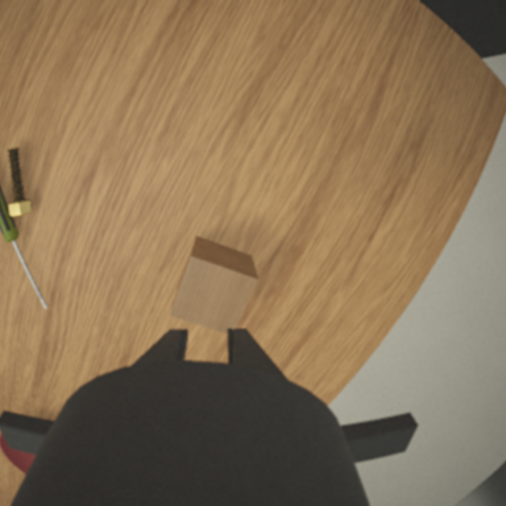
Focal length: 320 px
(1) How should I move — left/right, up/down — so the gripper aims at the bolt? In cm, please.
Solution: Left by 15.9 cm and up by 4.5 cm
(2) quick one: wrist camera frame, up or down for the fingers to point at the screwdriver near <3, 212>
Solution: Up
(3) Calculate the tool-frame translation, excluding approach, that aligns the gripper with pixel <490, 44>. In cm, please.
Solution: Right by 32.5 cm and up by 23.4 cm
